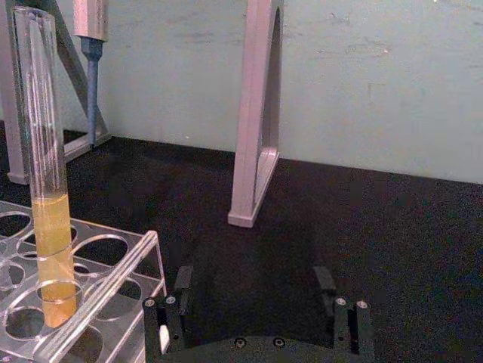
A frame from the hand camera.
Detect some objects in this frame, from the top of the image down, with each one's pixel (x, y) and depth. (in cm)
pipette: [90, 16]; 26.1 cm
glass test tube: [35, 28]; 14.0 cm
grey pipette stand: [256, 155]; 27.7 cm

